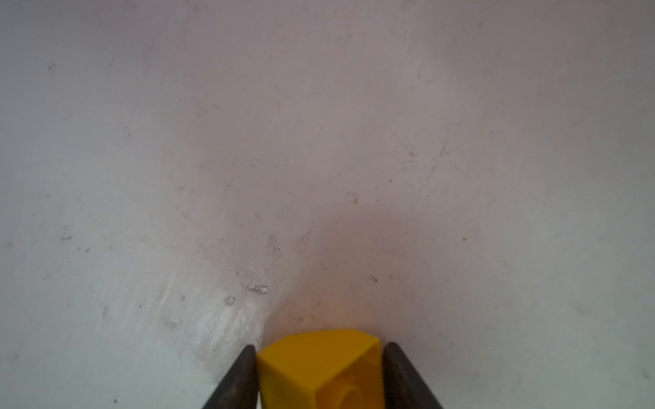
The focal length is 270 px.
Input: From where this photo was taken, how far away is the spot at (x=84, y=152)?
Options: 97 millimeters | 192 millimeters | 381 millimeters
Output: 97 millimeters
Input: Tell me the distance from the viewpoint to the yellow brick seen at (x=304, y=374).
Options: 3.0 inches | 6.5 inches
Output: 3.0 inches
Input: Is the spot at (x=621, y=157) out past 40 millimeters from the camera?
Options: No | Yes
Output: Yes
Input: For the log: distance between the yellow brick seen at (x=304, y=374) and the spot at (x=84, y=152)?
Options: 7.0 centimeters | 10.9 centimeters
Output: 10.9 centimeters
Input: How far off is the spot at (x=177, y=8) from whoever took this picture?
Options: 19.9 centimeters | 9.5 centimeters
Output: 9.5 centimeters
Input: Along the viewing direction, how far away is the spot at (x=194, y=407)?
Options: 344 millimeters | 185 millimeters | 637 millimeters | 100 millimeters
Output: 100 millimeters
